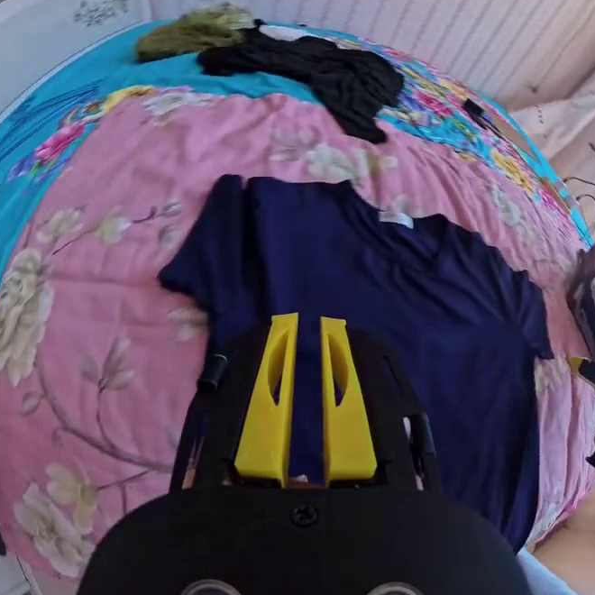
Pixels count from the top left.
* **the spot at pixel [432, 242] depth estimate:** 37.3 cm
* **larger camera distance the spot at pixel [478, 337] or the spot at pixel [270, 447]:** the spot at pixel [478, 337]
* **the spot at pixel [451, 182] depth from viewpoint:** 44.1 cm
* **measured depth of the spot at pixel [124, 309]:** 24.8 cm
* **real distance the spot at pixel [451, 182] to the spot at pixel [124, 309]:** 59.9 cm
